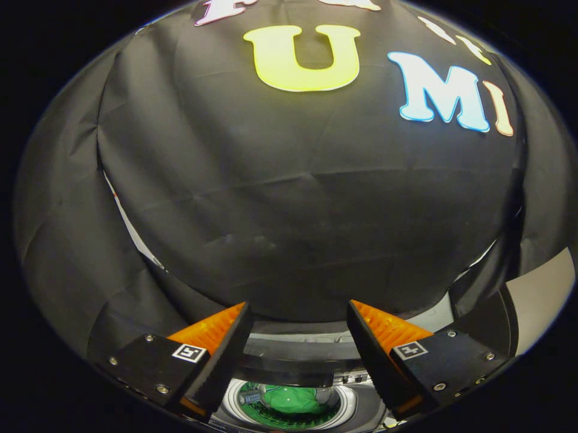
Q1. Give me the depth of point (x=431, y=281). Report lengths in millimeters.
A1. Its depth is about 723 millimeters.

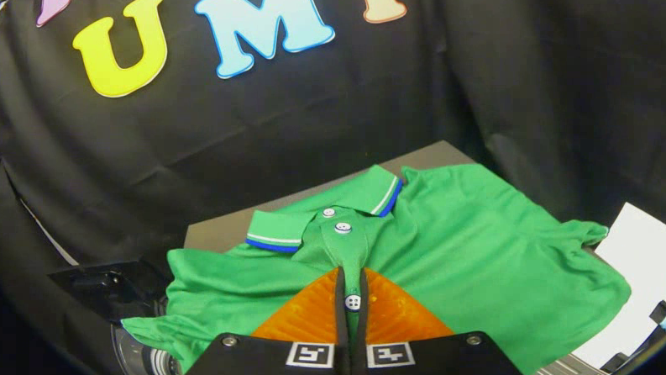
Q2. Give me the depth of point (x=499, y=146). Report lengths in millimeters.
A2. Its depth is about 803 millimeters.

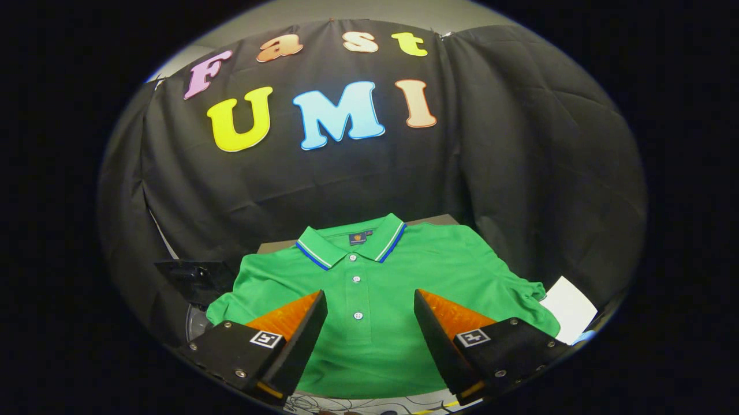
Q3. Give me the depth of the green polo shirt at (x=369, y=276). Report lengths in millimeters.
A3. Its depth is about 226 millimeters.

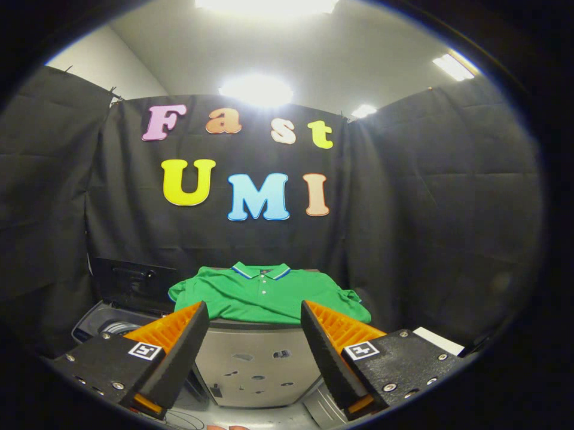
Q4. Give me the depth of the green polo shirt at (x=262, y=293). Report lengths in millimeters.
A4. Its depth is about 403 millimeters.

